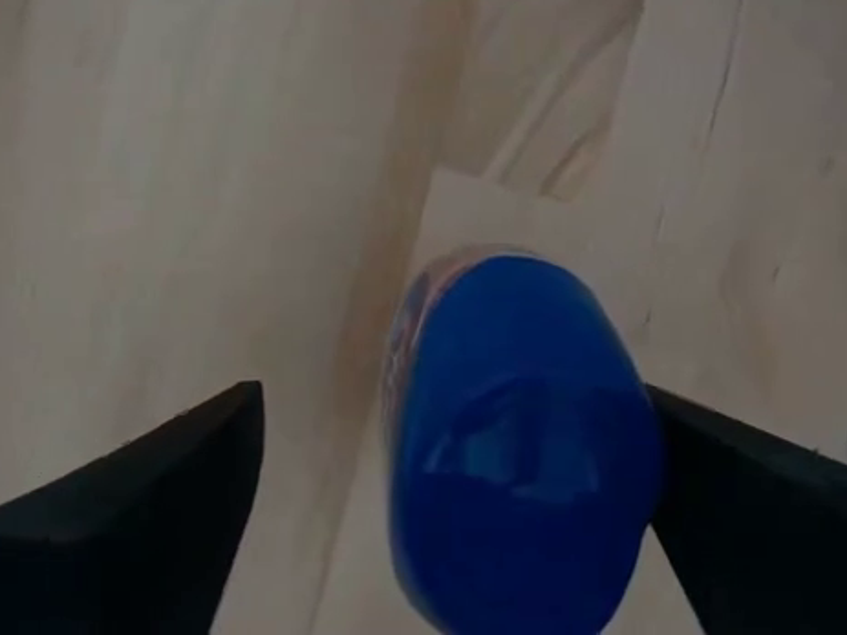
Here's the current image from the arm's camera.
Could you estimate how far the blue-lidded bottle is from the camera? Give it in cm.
9 centimetres
